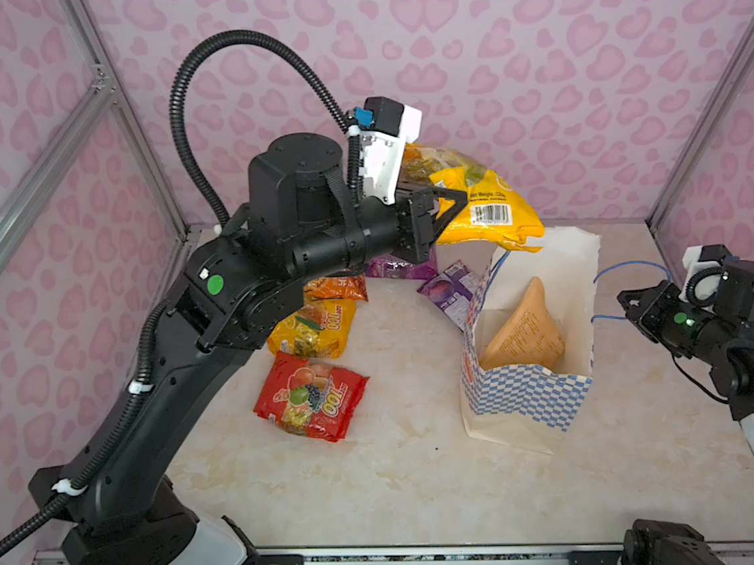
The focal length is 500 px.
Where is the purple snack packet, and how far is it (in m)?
(454, 289), 1.067 m
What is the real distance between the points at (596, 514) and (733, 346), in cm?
43.4
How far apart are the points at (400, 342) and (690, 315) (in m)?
0.547
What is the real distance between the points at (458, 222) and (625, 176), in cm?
82.6
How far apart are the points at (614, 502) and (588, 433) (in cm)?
11.8
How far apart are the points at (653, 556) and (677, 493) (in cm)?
23.9
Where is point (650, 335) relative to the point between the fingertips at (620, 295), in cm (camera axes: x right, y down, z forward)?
-0.1, 4.8, -8.7
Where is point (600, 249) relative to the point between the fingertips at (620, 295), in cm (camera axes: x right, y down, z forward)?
0.4, -7.0, 7.9
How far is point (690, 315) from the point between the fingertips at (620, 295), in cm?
13.3
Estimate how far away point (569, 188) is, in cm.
119.3
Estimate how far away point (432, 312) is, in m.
1.056
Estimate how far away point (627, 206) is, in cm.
124.8
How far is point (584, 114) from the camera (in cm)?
104.3
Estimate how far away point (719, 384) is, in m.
0.511
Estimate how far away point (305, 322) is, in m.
0.973
